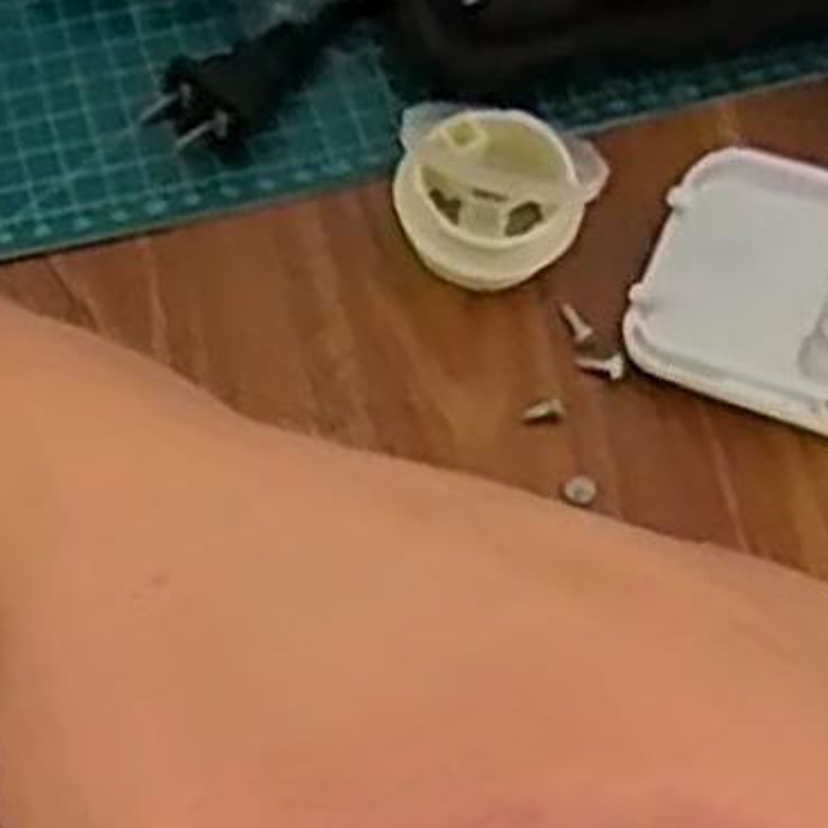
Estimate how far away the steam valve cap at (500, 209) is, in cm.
42.3
